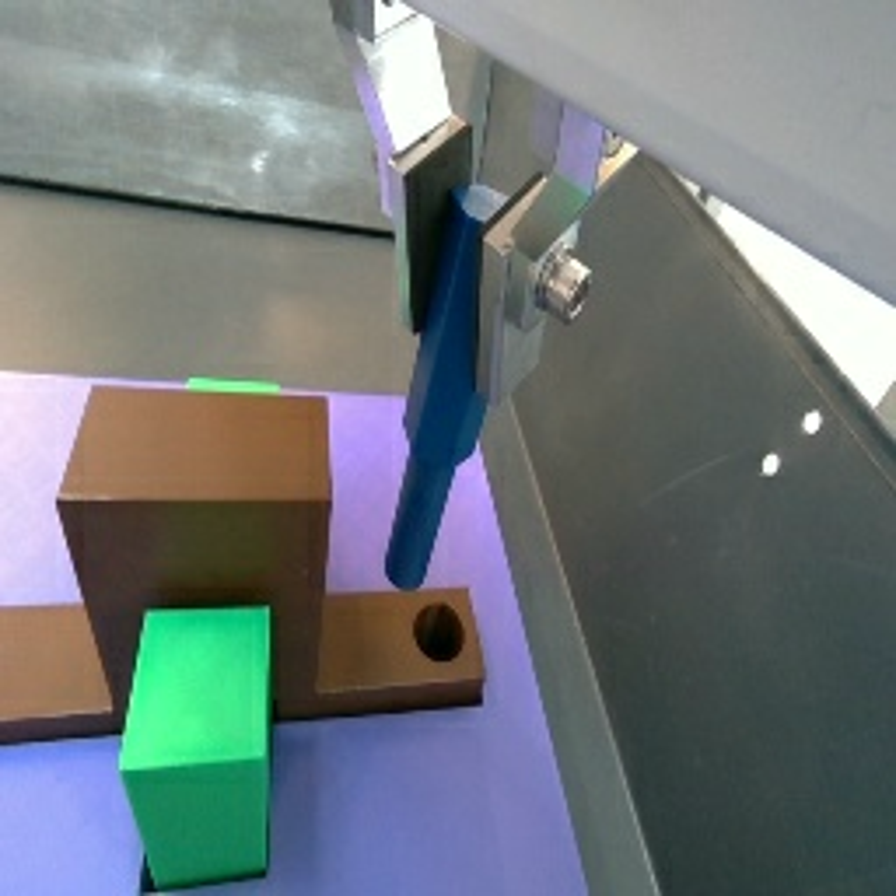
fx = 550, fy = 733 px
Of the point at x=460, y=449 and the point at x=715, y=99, the point at x=715, y=99 is higher.
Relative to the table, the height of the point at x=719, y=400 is 52 mm.
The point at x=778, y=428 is 65 mm above the table.
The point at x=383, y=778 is 0 mm above the table.
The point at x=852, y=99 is 171 mm above the table.
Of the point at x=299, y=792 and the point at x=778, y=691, the point at x=299, y=792 is lower.
